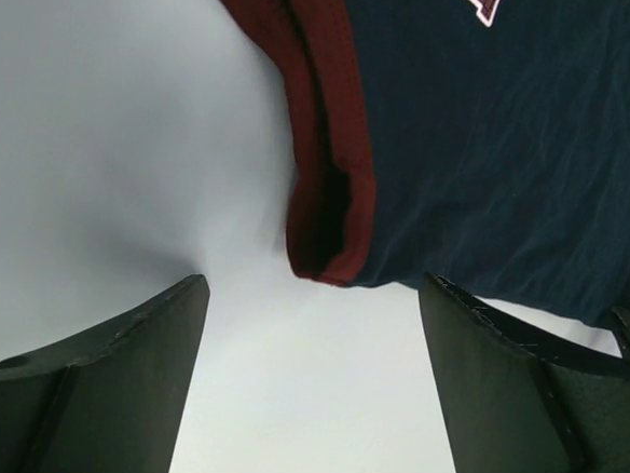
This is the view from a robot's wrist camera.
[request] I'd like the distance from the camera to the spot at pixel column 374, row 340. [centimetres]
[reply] Around 22.2 centimetres.
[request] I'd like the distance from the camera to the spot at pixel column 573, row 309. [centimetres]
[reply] Around 35.9 centimetres.
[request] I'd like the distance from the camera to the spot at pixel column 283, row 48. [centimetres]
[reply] Around 12.8 centimetres.
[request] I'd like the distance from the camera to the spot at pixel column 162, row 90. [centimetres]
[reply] Around 11.8 centimetres.
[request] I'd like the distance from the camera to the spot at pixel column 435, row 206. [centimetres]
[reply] Around 19.8 centimetres.
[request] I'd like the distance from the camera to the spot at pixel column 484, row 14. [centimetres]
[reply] Around 17.5 centimetres.
